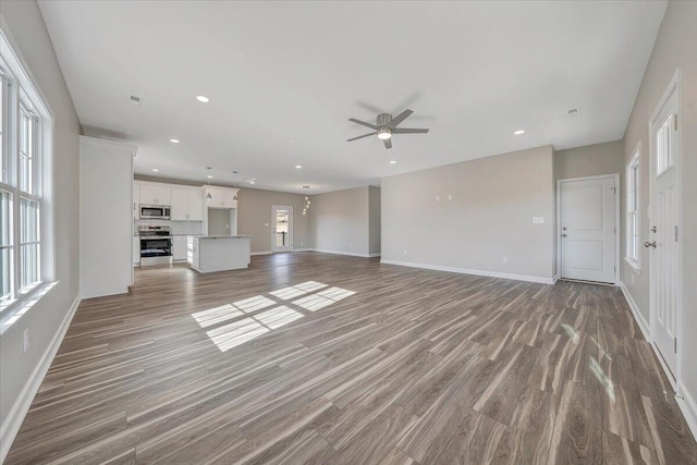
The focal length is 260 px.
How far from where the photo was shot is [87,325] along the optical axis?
2949mm

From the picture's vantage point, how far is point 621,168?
15.6 feet

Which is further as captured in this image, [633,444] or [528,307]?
[528,307]

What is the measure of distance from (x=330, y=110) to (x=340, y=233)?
731 centimetres

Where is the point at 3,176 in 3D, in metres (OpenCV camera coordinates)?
(-2.08, -0.34, 1.58)

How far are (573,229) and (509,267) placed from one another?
55.4 inches

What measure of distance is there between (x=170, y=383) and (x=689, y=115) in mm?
3789

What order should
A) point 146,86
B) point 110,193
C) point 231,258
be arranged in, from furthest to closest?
point 231,258, point 110,193, point 146,86

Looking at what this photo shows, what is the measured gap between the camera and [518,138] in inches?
185

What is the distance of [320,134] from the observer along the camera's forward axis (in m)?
4.54

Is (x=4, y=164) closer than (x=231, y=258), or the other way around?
(x=4, y=164)

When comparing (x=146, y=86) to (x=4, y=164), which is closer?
(x=4, y=164)

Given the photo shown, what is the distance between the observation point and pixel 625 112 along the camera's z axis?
12.1ft

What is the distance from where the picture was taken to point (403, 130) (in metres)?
3.54

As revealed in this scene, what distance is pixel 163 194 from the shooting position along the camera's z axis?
8.00 m

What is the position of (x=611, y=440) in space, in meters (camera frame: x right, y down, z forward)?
(1.37, 1.08, 1.36)

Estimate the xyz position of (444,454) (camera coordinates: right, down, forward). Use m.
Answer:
(0.47, 1.08, 1.28)

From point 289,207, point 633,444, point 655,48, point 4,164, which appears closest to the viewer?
point 633,444

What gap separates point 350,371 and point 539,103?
13.0 ft

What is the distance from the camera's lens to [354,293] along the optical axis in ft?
14.3

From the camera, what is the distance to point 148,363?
2.15m

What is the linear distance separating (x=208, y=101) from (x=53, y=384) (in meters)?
3.19

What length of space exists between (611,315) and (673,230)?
198 centimetres
